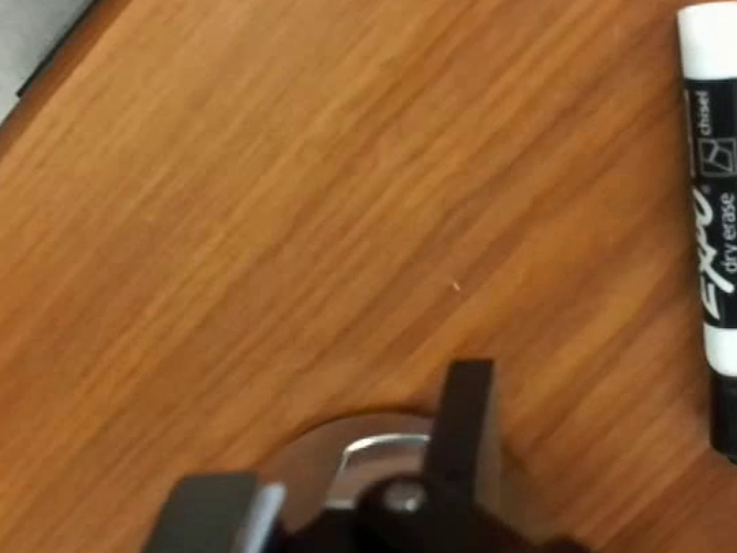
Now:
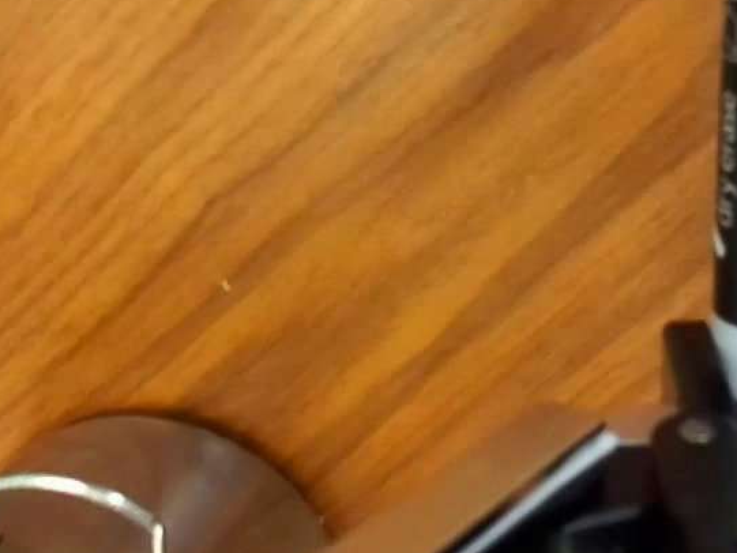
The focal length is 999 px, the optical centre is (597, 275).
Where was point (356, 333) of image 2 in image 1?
[567, 315]
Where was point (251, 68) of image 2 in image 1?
[489, 96]
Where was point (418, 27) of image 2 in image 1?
[628, 51]
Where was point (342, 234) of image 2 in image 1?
[559, 230]
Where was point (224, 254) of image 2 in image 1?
[456, 258]
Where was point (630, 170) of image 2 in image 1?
out of view
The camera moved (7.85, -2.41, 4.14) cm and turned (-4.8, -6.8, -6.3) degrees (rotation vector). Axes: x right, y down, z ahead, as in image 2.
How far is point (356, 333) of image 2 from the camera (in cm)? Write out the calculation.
In image 1: (567, 315)
Lens distortion: small
Corrected for the turn = (567, 315) rotated by (4.8, 6.8, 6.3) degrees = (686, 234)
Shift in x = 686 − 356 = 330 px
Pixels from centre = 686 − 597 = 89 px
Depth = (focal length × move right − pixels from centre × move ahead) ÷ shift = (999 × 7.85 − 89 × 4.14) ÷ 330 = (7842.15 − 368.46) ÷ 330 = 7473.69 ÷ 330 = 22.6 cm
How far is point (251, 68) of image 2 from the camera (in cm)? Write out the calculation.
In image 1: (489, 96)
Lens distortion: small
Corrected for the turn = (489, 96) rotated by (4.8, 6.8, 6.3) degrees = (632, 5)
Shift in x = 632 − 251 = 381 px
Pixels from centre = 632 − 597 = 35 px
Depth = (focal length × move right − pixels from centre × move ahead) ÷ shift = (999 × 7.85 − 35 × 4.14) ÷ 381 = (7842.15 − 144.9) ÷ 381 = 7697.25 ÷ 381 = 20.2 cm
